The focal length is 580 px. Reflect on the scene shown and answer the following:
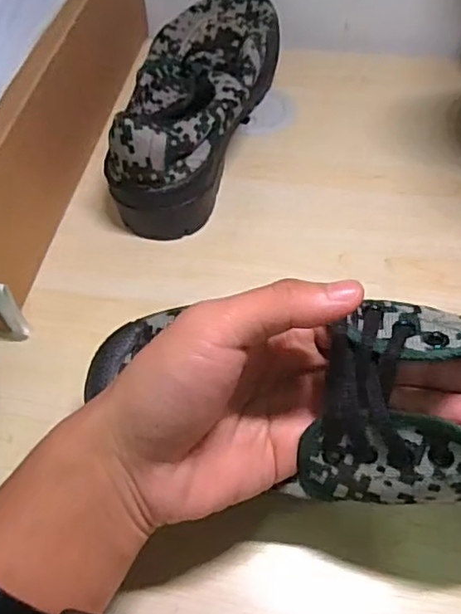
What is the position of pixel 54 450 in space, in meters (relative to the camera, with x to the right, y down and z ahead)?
(-0.068, 0.055, 0.219)

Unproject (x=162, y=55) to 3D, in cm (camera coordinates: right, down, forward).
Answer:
(-5.4, -19.7, 48.5)

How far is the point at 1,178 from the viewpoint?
35.3 centimetres

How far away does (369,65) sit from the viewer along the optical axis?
1.806 ft

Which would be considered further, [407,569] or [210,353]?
[407,569]

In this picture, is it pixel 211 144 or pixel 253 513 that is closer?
pixel 253 513

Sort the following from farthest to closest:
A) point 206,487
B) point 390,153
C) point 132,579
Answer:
1. point 390,153
2. point 132,579
3. point 206,487

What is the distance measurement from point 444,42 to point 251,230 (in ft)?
0.94

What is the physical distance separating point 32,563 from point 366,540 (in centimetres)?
16.0

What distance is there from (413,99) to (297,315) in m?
0.37

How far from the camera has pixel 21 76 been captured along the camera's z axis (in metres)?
0.39

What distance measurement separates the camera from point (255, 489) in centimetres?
23.8

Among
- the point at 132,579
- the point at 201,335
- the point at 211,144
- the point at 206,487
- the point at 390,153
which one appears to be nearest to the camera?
the point at 201,335

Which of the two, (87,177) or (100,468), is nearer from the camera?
(100,468)

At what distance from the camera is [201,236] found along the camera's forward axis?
0.41 meters

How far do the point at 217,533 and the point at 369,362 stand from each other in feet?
0.40

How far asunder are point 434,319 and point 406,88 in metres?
0.34

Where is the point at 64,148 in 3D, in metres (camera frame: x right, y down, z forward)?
(-0.119, -0.112, 0.433)

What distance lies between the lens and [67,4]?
44.0 centimetres

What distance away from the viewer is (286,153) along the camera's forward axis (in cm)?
46.4

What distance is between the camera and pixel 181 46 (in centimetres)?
49.6

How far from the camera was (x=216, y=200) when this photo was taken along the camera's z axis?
0.44 metres

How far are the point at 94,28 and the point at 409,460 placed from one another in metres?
0.40
